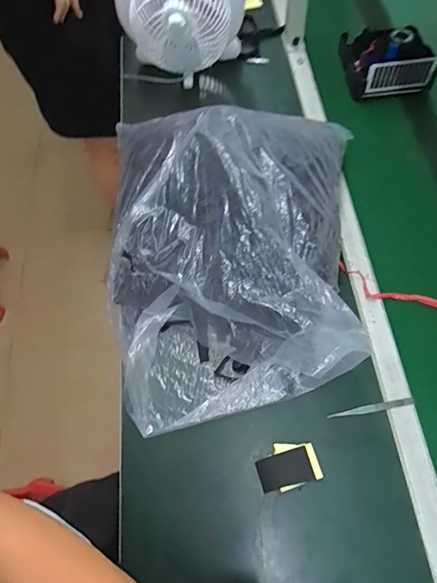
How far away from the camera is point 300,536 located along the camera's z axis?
0.548 metres

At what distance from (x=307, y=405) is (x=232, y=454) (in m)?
0.130

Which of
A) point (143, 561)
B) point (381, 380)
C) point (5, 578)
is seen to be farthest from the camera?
point (381, 380)

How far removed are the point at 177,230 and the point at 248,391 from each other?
26.9 centimetres

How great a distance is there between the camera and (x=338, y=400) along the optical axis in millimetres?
623

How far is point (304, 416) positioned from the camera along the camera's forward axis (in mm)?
612

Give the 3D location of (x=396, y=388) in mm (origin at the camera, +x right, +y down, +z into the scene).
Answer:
(271, 147, 624)

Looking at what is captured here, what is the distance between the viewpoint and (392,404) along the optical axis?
2.010 feet

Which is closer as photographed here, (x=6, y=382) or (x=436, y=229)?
(x=436, y=229)

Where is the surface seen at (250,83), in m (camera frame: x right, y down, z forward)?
(0.073, -0.475, 0.947)

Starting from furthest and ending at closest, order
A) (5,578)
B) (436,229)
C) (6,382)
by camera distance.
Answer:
(6,382)
(436,229)
(5,578)

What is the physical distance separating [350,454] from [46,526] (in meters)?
0.402

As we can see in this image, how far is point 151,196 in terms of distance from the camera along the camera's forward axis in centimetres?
67.9

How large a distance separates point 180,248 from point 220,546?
16.25 inches

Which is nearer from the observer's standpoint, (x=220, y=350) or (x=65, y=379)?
(x=220, y=350)

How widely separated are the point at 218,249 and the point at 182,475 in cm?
32.7

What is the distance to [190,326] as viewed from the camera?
69.5cm

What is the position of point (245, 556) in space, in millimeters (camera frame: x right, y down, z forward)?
(35, 345, 541)

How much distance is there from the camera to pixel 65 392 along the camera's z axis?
148.4 centimetres

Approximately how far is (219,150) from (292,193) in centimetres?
13.3

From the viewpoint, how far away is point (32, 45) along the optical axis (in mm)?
1033

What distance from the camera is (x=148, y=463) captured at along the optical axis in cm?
61.0

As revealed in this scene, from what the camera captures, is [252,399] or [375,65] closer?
[252,399]
